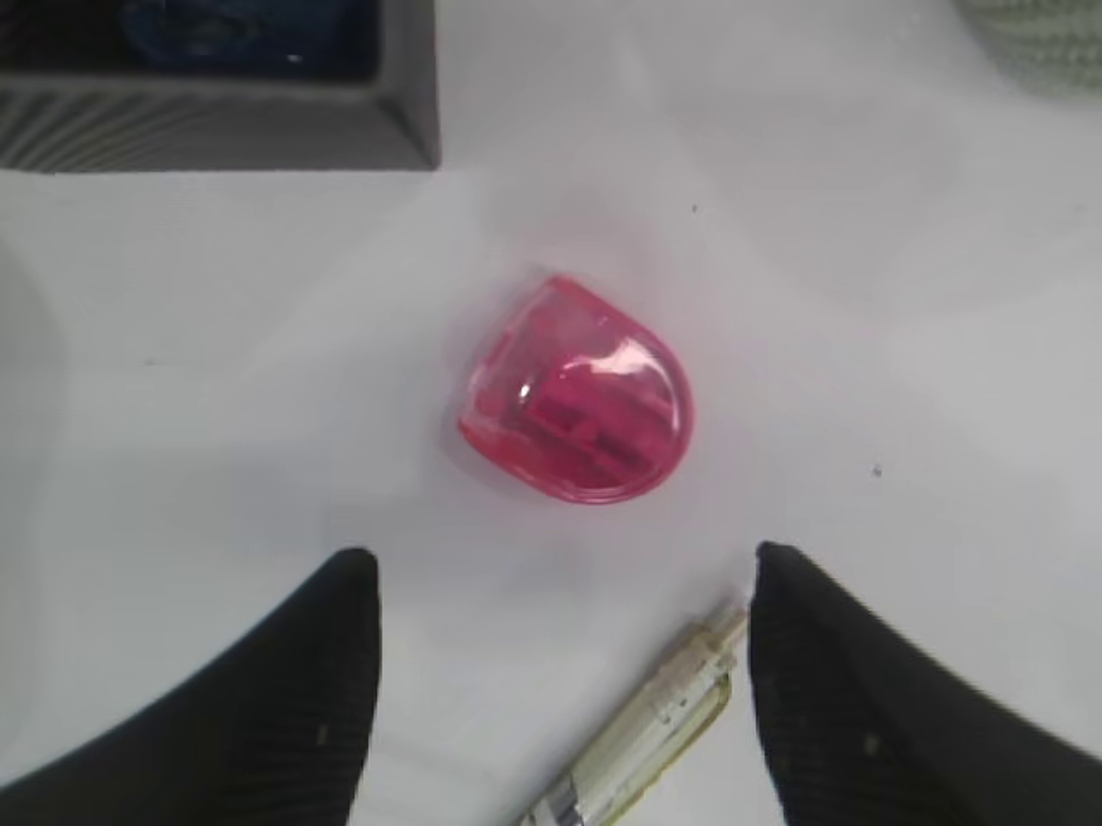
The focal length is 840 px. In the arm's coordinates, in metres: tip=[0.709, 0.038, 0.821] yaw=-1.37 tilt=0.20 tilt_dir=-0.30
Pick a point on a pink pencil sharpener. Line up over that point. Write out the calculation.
Pink pencil sharpener: at (577, 393)
Spot straight below the gripper: (538, 490)
Offset right in the picture ≈ 0.006 m
Offset up in the picture ≈ 0.024 m
Picture right, in the arm's axes = (cos(yaw), sin(yaw)) = (cos(-1.37), sin(-1.37)) = (0.199, -0.980)
Picture up, in the arm's axes = (-sin(yaw), cos(yaw)) = (0.980, 0.199)
Move = offset right · picture right + offset up · picture up = 0.006 · (0.199, -0.980) + 0.024 · (0.980, 0.199) = (0.025, -0.001) m
New position = tip + move = (0.709, 0.038) + (0.025, -0.001) = (0.734, 0.037) m
Distance to move = √(0.025² + (-0.001)²) = 0.025 m
Lined up before the move (within 0.02 m)? 0.025 ≥ 0.02, so no
